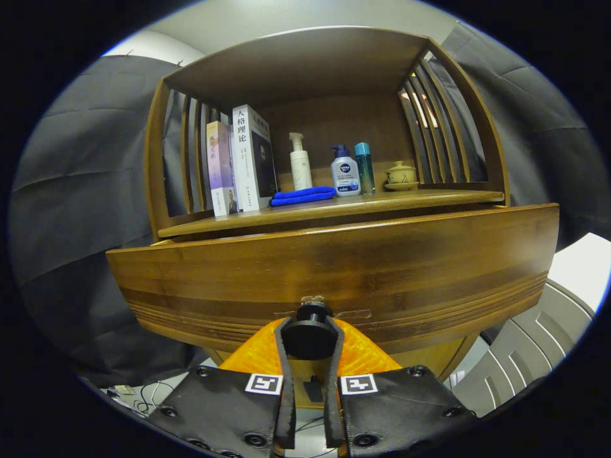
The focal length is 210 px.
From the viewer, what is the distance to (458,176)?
30.7cm

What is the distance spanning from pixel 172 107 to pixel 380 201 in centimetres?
126.9

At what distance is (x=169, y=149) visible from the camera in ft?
2.529

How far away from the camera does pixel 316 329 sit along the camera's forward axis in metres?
0.114

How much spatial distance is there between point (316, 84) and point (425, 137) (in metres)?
0.324

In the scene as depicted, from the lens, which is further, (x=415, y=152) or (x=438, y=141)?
(x=415, y=152)

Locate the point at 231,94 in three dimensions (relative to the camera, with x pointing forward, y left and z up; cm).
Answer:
(41.4, 19.8, 41.0)

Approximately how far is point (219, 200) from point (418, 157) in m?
0.505

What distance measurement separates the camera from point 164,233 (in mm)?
286

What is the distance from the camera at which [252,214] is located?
0.282m

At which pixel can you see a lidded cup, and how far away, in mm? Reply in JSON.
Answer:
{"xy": [400, 175], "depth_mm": 433}

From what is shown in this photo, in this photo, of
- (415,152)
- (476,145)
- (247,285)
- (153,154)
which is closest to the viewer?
(247,285)

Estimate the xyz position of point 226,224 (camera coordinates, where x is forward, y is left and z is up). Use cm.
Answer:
(26.7, 10.6, 0.8)

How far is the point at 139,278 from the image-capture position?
0.193 meters

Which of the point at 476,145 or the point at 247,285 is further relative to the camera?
the point at 476,145

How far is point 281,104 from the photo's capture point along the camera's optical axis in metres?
0.530

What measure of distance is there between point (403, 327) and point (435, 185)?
0.396 m

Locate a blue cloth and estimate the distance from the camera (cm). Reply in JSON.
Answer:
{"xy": [302, 195], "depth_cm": 41.8}

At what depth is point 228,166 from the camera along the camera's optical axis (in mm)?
409
